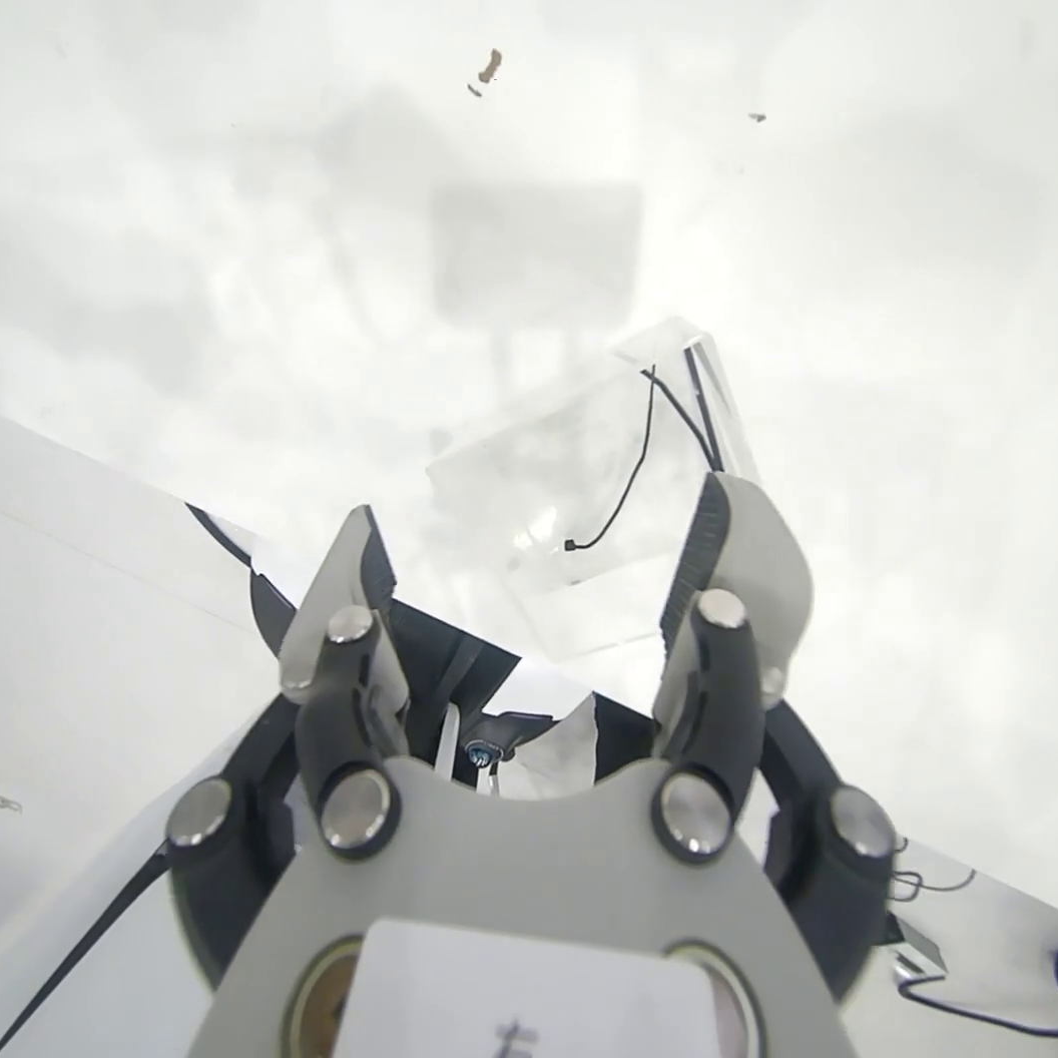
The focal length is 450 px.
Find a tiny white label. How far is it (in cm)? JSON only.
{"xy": [429, 990], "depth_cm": 4.5}
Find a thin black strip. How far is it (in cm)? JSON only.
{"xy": [130, 887], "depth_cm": 26.6}
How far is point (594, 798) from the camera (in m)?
0.059
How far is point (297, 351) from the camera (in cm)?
17.8
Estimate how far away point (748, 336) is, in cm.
14.9
